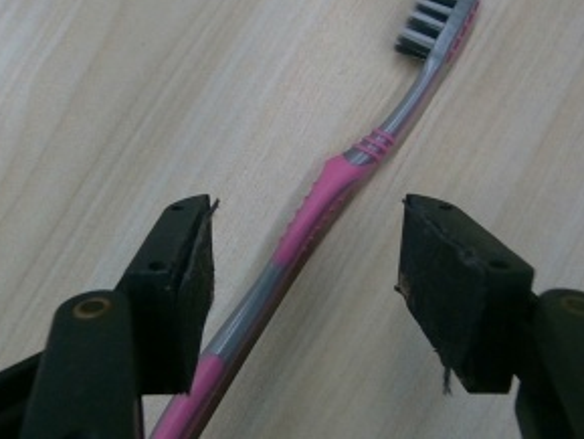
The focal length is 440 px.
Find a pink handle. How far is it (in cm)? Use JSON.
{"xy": [340, 179], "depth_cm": 12.9}
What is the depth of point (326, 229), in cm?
13.8
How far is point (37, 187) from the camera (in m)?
0.15
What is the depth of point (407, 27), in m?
0.14
